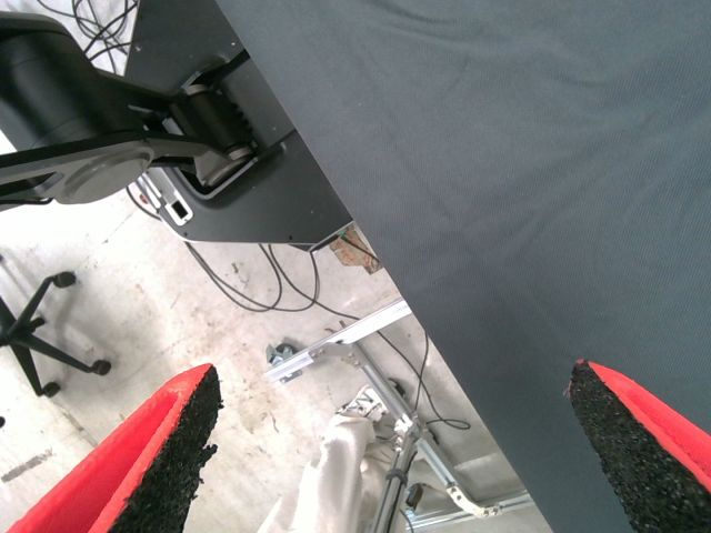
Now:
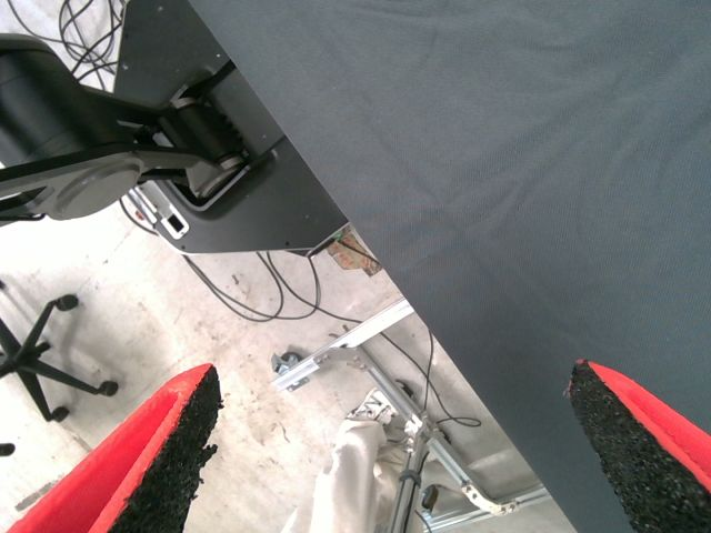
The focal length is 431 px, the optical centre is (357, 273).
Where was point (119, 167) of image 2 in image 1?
[129, 155]
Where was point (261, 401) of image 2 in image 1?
[253, 390]
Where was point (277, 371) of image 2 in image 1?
[271, 362]
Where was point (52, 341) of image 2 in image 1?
[47, 316]
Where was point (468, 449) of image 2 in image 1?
[455, 450]
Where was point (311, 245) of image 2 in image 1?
[314, 241]
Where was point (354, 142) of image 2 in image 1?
[376, 160]
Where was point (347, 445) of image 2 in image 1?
[336, 440]
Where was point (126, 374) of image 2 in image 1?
[119, 355]
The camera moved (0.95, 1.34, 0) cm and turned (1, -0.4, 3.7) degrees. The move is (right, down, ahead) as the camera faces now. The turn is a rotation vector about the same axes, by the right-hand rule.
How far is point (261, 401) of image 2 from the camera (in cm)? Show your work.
Same point in image 1: (253, 390)
Lens distortion: small
With the camera's turn undone = (253, 390) rotated by (-1, 0.4, -3.7) degrees = (264, 404)
Parallax in x = 264 - 261 = 3 px, too small to triangulate
Estimated depth ≈ 169.5 cm
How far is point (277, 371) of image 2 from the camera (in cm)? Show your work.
Same point in image 1: (271, 362)
Lens distortion: small
With the camera's turn undone = (271, 362) rotated by (-1, 0.4, -3.7) degrees = (280, 375)
Parallax in y = 375 - 371 = 4 px, too small to triangulate
Estimated depth ≈ 150.8 cm
